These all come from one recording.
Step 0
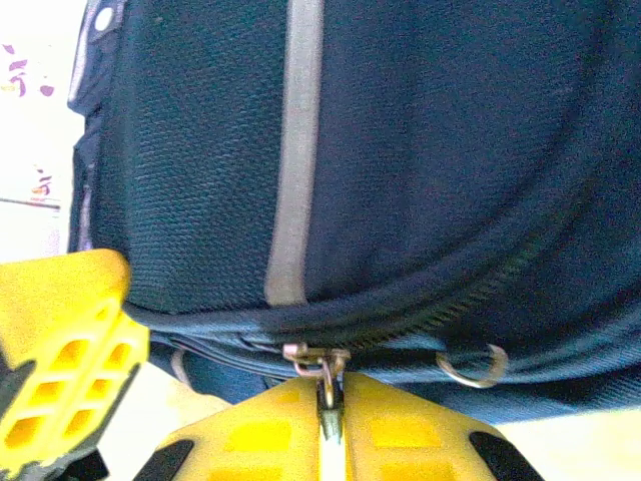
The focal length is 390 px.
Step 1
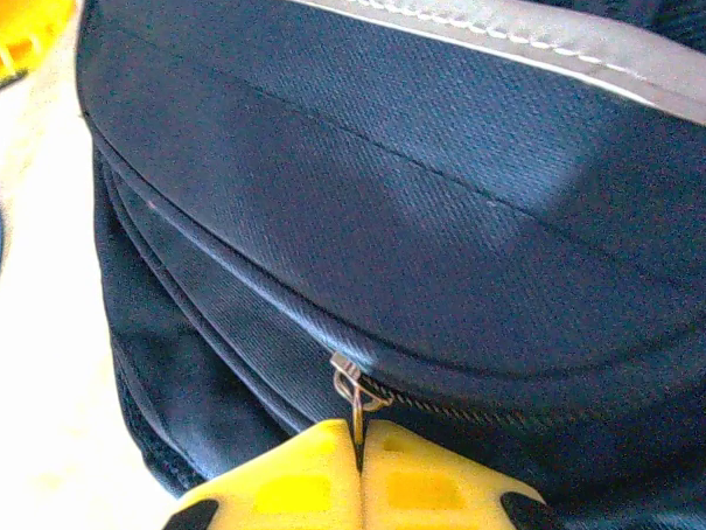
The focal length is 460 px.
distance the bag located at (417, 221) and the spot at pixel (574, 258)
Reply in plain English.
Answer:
The distance of the bag located at (417, 221) from the spot at pixel (574, 258) is about 29 mm.
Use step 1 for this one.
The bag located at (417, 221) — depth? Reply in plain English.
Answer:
The distance from the camera to the bag located at (417, 221) is 91 mm.
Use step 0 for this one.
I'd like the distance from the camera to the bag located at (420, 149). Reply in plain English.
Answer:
Along the camera's viewing axis, the bag located at (420, 149) is 99 mm out.
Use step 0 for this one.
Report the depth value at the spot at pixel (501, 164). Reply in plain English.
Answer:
The depth of the spot at pixel (501, 164) is 92 mm.
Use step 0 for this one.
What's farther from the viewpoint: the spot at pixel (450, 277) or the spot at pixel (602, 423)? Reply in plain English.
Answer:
Of the spot at pixel (450, 277) and the spot at pixel (602, 423), the more remote from the camera is the spot at pixel (602, 423).
